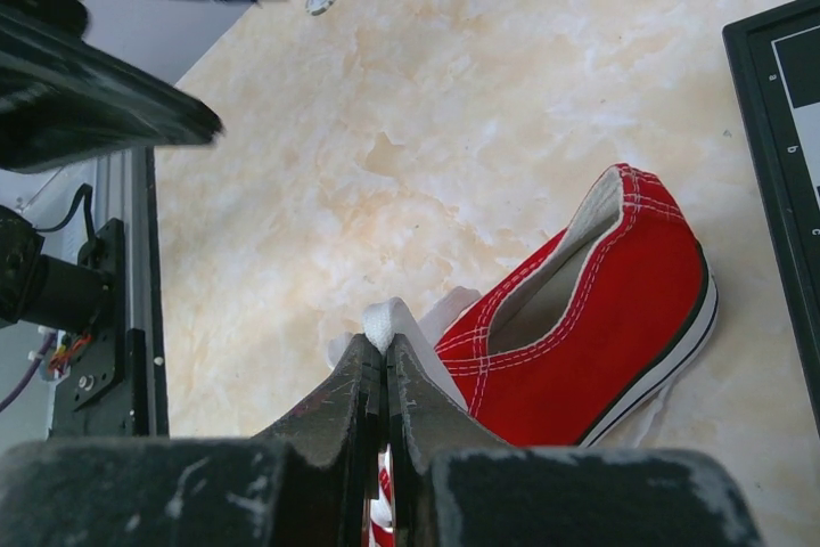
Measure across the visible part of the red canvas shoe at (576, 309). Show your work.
Physical size: about 7.2 cm
Endpoints: (527, 260), (657, 389)
Size in pixels = sqrt((657 - 527)^2 + (389 - 260)^2) = 183 px
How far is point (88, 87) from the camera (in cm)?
11.6
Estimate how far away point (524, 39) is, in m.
0.31
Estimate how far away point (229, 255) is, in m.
0.41
